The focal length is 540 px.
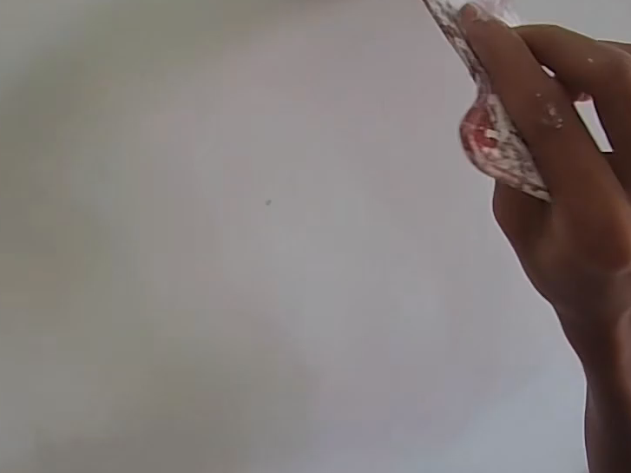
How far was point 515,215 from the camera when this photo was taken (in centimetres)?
18.7

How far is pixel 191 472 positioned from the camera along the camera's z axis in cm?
41.6

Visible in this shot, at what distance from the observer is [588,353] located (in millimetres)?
217

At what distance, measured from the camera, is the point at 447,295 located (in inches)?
14.15

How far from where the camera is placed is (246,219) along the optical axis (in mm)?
278

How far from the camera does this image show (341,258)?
314 millimetres

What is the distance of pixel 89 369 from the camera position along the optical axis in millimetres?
304

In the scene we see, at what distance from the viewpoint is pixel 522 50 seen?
15.2 cm

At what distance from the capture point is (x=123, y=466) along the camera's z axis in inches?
14.99
